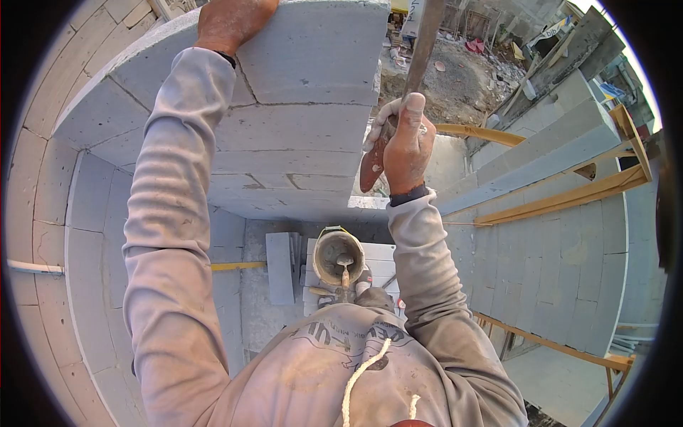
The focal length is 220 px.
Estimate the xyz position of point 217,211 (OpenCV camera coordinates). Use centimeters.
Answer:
(-99.6, -5.6, 156.7)

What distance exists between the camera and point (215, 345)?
161 millimetres

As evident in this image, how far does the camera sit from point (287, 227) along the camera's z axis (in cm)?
209.0

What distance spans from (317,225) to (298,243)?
268 mm

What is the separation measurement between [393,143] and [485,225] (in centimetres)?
221.9

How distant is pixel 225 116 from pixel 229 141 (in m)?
0.13

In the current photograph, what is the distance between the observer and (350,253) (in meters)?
1.27

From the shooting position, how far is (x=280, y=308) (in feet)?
6.79

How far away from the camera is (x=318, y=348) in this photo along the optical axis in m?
0.25

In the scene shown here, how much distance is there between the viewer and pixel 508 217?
155.2 centimetres

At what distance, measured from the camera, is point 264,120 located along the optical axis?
0.39m

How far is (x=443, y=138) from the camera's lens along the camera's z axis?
237.9 cm

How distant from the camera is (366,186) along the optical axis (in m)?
0.33

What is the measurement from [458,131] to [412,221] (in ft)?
4.22

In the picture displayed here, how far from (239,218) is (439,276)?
2.12 m

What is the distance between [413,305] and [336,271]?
0.99 metres

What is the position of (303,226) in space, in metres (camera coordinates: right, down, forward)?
(-0.363, 0.082, 2.102)

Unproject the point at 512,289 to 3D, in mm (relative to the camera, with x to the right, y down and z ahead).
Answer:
(1508, 628, 1410)
